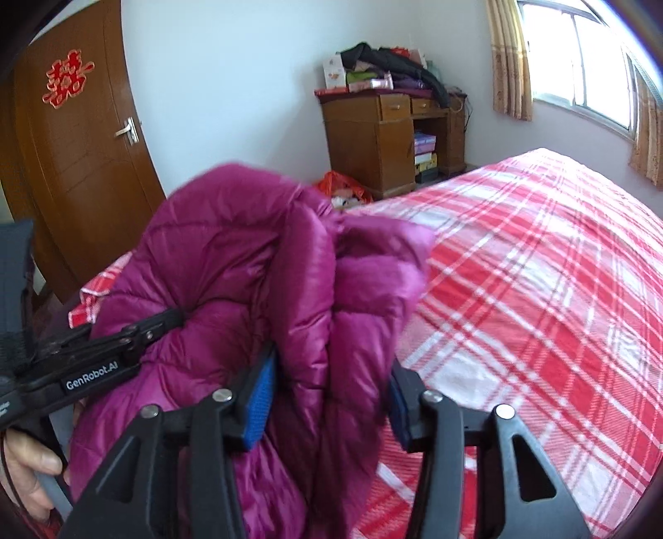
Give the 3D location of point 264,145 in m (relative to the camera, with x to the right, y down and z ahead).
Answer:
(-0.389, -0.944, 1.526)

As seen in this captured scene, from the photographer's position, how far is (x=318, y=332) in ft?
0.343

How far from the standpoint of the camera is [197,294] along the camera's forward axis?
16.3 centimetres

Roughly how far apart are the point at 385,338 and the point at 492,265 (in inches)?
8.18

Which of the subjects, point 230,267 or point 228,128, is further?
point 228,128

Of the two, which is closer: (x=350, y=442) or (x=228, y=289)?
(x=350, y=442)

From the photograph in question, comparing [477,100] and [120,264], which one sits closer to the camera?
[120,264]

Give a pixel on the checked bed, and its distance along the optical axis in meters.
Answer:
(539, 290), 0.193 meters

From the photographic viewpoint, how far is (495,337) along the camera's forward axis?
0.169m

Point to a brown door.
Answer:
[83, 137]

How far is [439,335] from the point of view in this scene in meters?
0.181

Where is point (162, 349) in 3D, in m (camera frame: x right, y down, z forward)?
(-0.098, 0.040, 0.131)

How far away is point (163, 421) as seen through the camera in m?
0.061

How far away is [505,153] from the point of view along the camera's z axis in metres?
1.511

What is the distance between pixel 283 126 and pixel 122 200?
1155 millimetres

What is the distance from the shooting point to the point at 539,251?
23.1cm

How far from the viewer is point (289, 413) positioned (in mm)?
97

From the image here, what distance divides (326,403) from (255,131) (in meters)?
1.770

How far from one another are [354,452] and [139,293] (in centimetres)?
17.6

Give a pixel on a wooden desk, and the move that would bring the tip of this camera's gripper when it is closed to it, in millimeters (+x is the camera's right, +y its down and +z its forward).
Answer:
(385,141), offset (388, -902, 1211)
